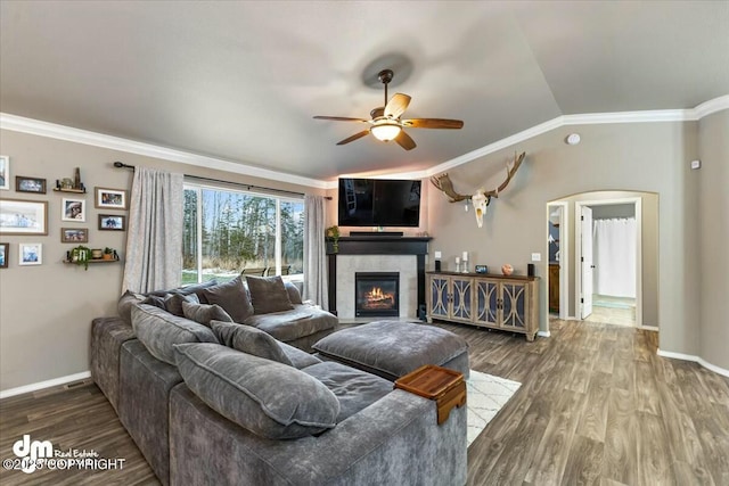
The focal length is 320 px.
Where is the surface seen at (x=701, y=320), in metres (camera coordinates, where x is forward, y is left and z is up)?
(3.63, -3.83, -0.88)

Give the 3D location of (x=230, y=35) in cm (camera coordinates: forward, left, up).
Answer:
(223, 94, 145)

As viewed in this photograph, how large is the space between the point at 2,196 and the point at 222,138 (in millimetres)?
1989

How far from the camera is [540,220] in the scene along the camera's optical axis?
4.66 meters

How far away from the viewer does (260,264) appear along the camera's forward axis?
5074mm

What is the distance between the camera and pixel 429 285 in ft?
17.8

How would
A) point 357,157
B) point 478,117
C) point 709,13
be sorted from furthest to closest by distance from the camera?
point 357,157 > point 478,117 > point 709,13

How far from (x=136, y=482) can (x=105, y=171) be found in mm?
3040

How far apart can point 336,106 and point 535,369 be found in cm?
355

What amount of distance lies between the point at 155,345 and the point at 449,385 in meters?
1.70

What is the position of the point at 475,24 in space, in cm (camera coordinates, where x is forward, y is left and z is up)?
(247, -86, 169)

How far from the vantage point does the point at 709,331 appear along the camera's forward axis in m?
3.51

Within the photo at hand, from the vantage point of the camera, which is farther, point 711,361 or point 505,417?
point 711,361

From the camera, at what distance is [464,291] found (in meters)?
5.05

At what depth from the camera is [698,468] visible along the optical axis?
195cm

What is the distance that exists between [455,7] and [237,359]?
2.64 metres

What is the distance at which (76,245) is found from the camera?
10.7 ft

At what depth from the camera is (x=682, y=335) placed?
3.75 meters

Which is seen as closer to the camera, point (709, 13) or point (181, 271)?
point (709, 13)

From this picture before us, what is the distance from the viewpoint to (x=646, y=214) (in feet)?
16.9

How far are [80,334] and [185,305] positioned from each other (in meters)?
1.76

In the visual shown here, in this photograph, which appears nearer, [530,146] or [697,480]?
[697,480]

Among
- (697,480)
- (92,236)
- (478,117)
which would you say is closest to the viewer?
(697,480)
